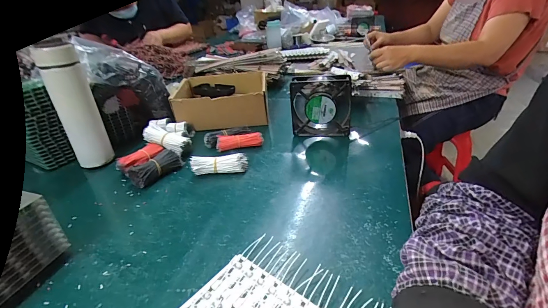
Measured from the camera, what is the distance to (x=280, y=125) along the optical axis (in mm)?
692

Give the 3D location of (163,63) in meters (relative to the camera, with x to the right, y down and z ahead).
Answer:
(-0.489, -0.398, 1.288)

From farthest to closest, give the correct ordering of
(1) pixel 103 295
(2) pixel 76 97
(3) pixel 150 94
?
(3) pixel 150 94 → (2) pixel 76 97 → (1) pixel 103 295

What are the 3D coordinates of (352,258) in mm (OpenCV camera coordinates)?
(91, 122, 339)

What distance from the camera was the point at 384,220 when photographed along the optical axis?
1.263 ft

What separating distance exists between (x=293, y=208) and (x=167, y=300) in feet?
0.650

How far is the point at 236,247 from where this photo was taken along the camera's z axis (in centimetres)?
37.3

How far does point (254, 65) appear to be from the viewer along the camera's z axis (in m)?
0.992

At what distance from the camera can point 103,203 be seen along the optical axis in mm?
485

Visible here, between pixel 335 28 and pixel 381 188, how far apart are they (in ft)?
4.957

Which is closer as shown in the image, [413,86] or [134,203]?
[134,203]

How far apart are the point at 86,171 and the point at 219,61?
0.637 metres

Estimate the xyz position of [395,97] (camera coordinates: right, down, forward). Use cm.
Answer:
(31.5, -14.7, 75.8)

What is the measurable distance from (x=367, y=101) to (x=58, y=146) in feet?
2.347

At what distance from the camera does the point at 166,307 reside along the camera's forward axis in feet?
1.011

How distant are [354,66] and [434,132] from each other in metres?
0.395

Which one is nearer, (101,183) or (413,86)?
(101,183)

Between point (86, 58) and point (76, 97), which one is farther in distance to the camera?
point (86, 58)

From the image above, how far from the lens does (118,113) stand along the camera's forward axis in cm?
68.8

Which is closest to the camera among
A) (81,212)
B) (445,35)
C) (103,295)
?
(103,295)

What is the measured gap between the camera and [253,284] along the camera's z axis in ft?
1.036

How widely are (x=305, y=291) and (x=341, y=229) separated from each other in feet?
0.337

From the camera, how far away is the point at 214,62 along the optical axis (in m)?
1.072
